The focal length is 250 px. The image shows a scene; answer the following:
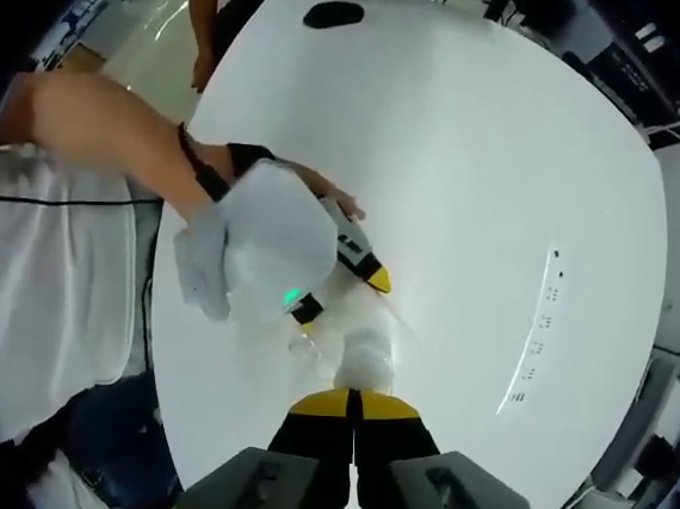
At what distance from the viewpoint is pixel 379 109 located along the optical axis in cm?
29.1

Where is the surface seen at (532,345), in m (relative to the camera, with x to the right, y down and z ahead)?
(0.290, 0.131, 0.281)

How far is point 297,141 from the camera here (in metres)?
0.297

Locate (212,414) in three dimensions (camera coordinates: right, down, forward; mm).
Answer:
(-200, 243, 298)

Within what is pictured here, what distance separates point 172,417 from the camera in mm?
300

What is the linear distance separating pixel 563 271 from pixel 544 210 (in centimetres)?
10.1

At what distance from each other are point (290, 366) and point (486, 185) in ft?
1.139

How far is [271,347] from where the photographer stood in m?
0.298

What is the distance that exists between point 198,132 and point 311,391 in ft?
1.333

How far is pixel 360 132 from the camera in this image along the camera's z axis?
29.2cm

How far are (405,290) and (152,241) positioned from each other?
0.371m

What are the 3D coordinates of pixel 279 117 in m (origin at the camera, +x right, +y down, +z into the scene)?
(-0.081, -0.186, 0.298)

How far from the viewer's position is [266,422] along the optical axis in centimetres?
29.7

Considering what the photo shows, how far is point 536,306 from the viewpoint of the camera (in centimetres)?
28.1

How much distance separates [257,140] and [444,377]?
40.2 centimetres

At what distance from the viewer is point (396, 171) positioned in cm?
29.0

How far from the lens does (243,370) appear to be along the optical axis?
29.8cm

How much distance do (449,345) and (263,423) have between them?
28.7 centimetres
